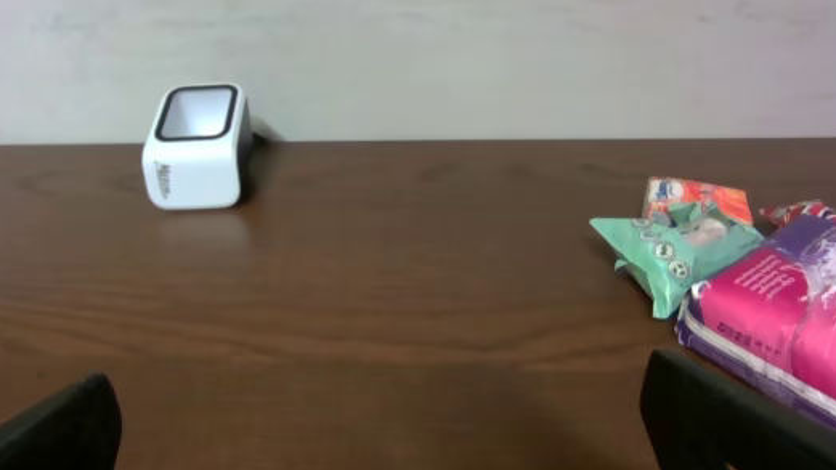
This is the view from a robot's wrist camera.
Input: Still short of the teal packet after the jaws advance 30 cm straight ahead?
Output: No.
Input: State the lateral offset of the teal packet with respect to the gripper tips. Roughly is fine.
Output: 20 cm to the right.
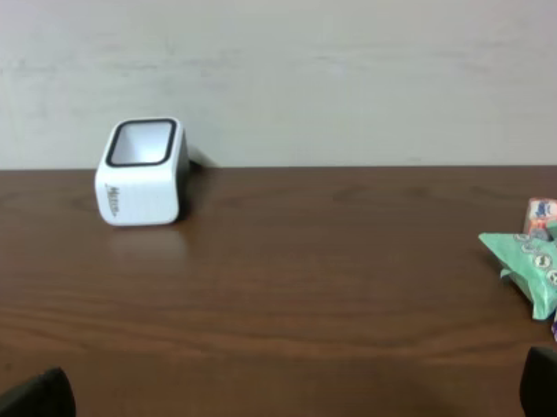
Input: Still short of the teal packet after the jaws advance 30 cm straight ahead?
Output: No.
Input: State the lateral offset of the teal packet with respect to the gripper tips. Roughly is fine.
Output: 20 cm to the right.
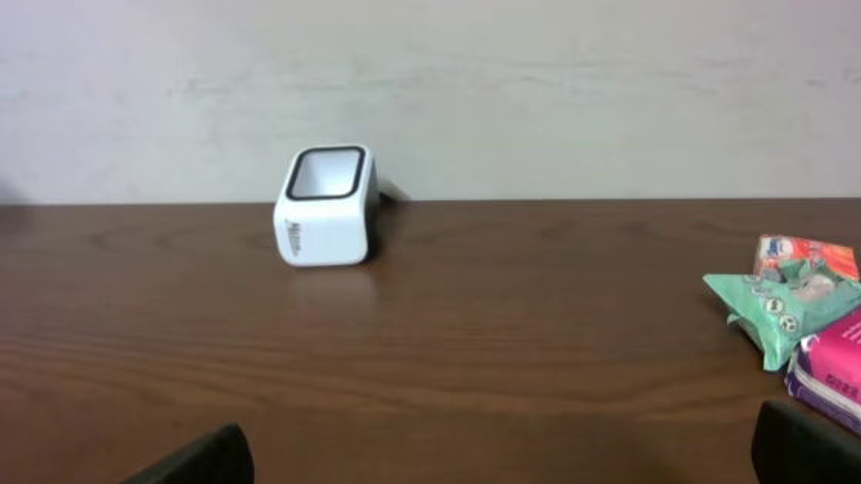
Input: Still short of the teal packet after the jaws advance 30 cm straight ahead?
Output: No.
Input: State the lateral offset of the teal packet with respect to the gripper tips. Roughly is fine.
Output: 20 cm to the right.
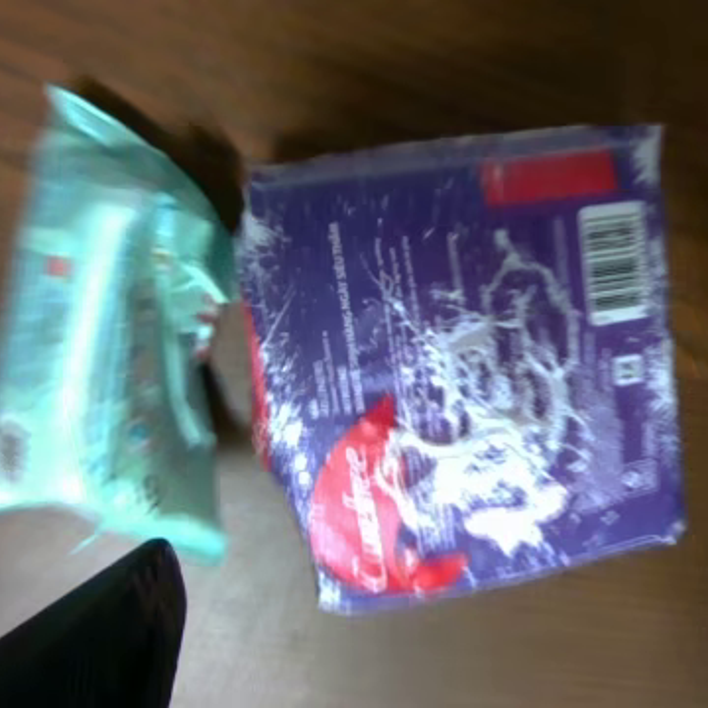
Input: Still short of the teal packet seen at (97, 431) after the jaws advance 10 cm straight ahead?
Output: No.
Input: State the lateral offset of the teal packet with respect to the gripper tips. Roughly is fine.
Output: 9 cm to the left.
